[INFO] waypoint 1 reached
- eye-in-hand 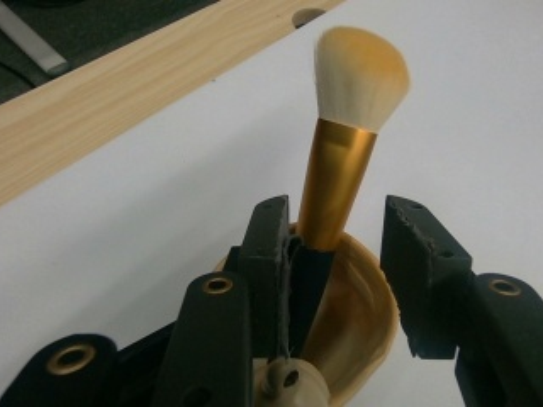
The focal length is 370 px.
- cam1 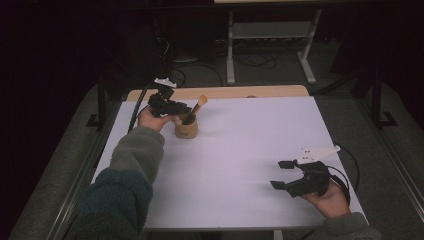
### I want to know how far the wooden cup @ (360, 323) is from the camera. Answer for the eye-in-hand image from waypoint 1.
5.6 inches

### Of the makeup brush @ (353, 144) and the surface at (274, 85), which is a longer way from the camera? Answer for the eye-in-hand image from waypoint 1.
The surface at (274, 85)

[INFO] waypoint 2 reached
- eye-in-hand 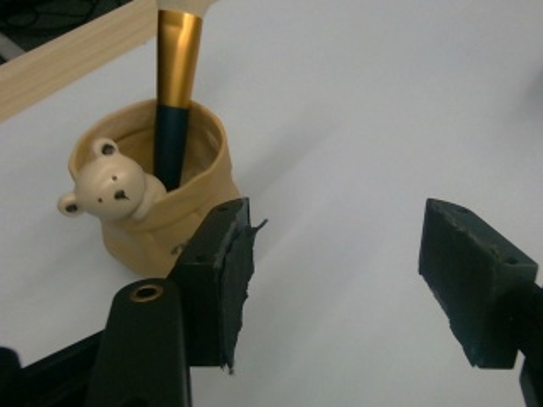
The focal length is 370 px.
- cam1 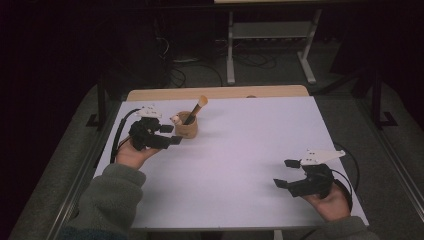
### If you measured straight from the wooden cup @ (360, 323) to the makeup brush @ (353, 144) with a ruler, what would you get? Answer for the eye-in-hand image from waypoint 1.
3.0 inches

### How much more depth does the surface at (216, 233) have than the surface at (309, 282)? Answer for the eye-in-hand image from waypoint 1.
4.2 inches

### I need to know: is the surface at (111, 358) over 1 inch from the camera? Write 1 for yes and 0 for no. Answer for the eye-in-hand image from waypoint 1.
1

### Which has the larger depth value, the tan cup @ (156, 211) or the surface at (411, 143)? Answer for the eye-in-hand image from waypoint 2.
The surface at (411, 143)

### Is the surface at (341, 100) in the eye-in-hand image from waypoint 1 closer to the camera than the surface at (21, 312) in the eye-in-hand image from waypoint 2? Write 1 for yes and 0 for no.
1

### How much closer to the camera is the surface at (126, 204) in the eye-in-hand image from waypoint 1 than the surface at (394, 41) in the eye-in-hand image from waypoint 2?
5.3 inches

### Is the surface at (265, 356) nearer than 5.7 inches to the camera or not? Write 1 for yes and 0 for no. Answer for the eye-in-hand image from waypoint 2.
0

